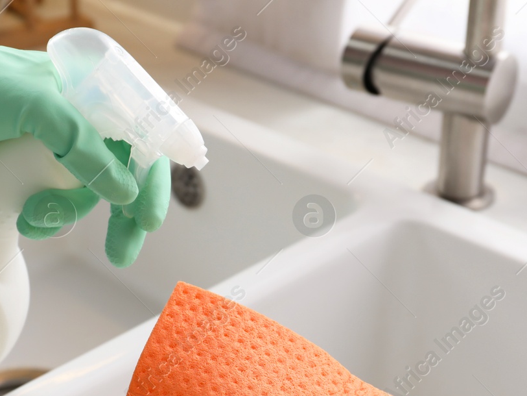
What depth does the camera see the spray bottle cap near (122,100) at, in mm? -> 720 mm
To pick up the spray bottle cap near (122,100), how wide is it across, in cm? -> 3.9 cm
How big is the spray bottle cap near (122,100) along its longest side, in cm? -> 10.1 cm
